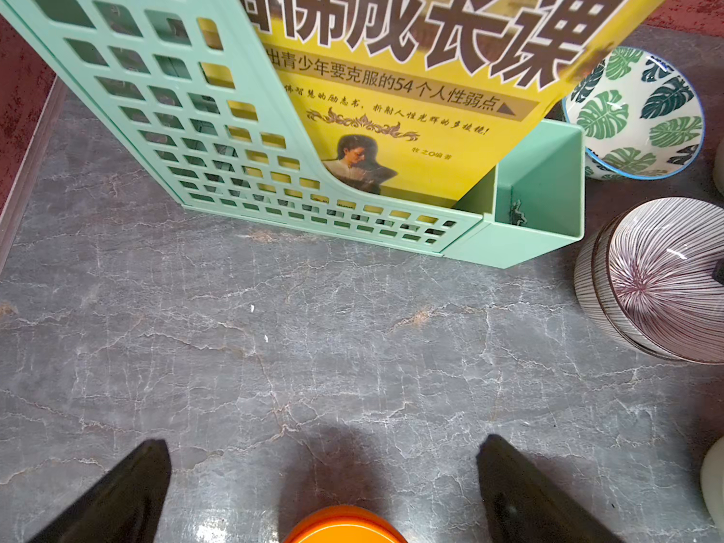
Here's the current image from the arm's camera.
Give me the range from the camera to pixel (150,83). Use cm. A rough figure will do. 15 centimetres
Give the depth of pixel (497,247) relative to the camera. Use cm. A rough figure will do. 28 centimetres
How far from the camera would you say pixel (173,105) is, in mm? 162 millimetres
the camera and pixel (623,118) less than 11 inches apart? no
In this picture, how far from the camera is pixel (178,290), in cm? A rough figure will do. 28 centimetres
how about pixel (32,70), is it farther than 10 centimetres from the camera yes
